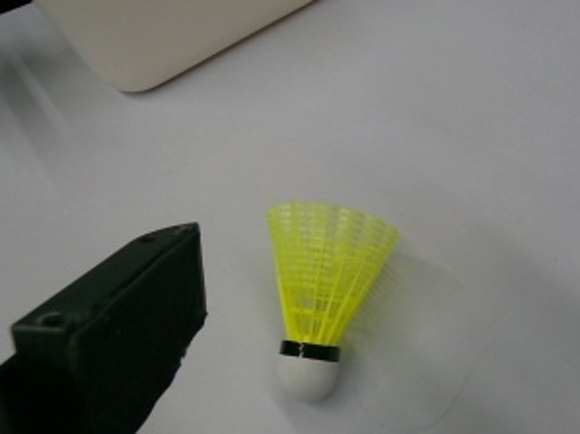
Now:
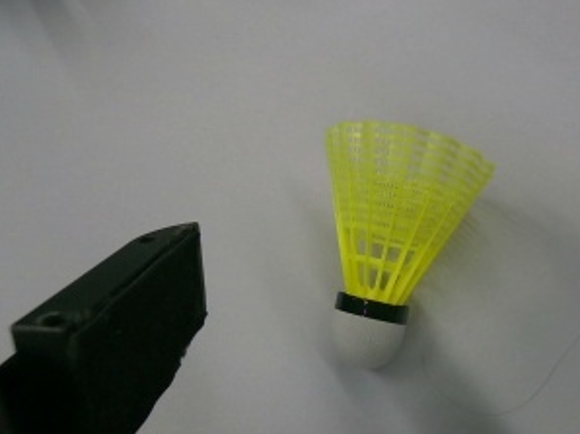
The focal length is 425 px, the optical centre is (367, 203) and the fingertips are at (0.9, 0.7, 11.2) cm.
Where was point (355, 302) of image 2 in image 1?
[294, 346]
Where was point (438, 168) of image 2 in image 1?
[350, 234]
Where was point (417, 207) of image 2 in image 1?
[336, 266]
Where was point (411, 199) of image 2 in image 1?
[331, 260]
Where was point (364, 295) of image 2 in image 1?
[301, 339]
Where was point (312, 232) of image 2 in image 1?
[261, 295]
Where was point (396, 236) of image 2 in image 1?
[321, 290]
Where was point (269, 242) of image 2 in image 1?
[224, 306]
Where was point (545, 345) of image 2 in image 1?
[453, 371]
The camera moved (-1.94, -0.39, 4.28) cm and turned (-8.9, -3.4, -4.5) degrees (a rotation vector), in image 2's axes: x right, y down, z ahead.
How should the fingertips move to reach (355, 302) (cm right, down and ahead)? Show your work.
Same point in image 1: (294, 346)
Lens distortion: small
With the camera's turn undone = (294, 346) rotated by (8.9, 3.4, 4.5) degrees = (314, 270)
Parallax in x = 314 - 355 = -41 px
Pixels from centre = 314 - 367 = -53 px
Depth = (focal length · move right - pixels from centre · move ahead) / parallax = (425 · (-1.94) - (-53) · 4.28) / (-41) = (-824.5 - (-226.84)) / (-41) = -597.66 / (-41) = 14.6 cm
Right of the camera = (x - centre x) · depth / focal length = (355 - 367) · 14.6 / 425 = -0.4 cm
Down from the camera = (y - centre y) · depth / focal length = (302 - 203) · 14.6 / 425 = 3.4 cm
From the fingertips = (right, down, depth) - fingertips = (-0.4, 3.4, 14.6) - (0.9, 0.7, 11.2) = (-1.3, 2.7, 3.4) cm
Is that point where the fingertips would close? no
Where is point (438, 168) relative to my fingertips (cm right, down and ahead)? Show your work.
Same point in image 1: (350, 234)
Lens distortion: small
With the camera's turn undone = (350, 234) rotated by (8.9, 3.4, 4.5) degrees = (375, 167)
Parallax in x = 375 - 438 = -63 px
Pixels from centre = 375 - 367 = 8 px
Depth = (focal length · move right - pixels from centre · move ahead) / parallax = (425 · (-1.94) - 8 · 4.28) / (-63) = (-824.5 - 34.24) / (-63) = -858.74 / (-63) = 13.6 cm
Right of the camera = (x - centre x) · depth / focal length = (438 - 367) · 13.6 / 425 = 2.3 cm
Down from the camera = (y - centre y) · depth / focal length = (168 - 203) · 13.6 / 425 = -1.1 cm
From the fingertips = (right, down, depth) - fingertips = (2.3, -1.1, 13.6) - (0.9, 0.7, 11.2) = (1.4, -1.8, 2.4) cm
Is that point where the fingertips would close? no
